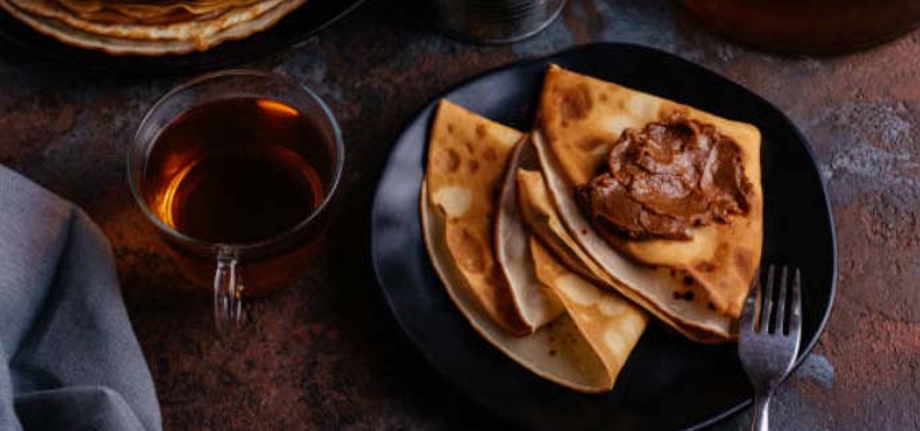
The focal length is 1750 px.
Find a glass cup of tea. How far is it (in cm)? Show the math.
Pixel: (238, 179)
Opposite edges: (238, 70), (238, 320)
Size in the image = 320 - 70 = 250 px
Physical size ~ 10.6 cm
Depth = focal length * physical size / size in the image = 1750 * 10.6 / 250 = 74.2 cm
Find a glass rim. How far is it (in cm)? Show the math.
Pixel: (262, 242)
Opposite edges: (128, 180), (342, 143)
Size in the image = sqrt((342 - 128)**2 + (180 - 143)**2) = 217 px
Physical size ~ 8.9 cm
Depth = focal length * physical size / size in the image = 1750 * 8.9 / 217 = 71.8 cm
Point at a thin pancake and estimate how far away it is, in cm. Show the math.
Pixel: (588, 146)
Opposite edges: (546, 82), (751, 279)
Size in the image = sqrt((751 - 546)**2 + (279 - 82)**2) = 284 px
Physical size ~ 12.1 cm
Depth = focal length * physical size / size in the image = 1750 * 12.1 / 284 = 74.6 cm
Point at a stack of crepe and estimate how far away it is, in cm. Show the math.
Pixel: (562, 250)
Opposite edges: (428, 170), (740, 308)
Size in the image = sqrt((740 - 428)**2 + (308 - 170)**2) = 341 px
Physical size ~ 14.1 cm
Depth = focal length * physical size / size in the image = 1750 * 14.1 / 341 = 72.4 cm
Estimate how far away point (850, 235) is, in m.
0.774
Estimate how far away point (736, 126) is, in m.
0.757
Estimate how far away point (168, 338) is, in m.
0.748
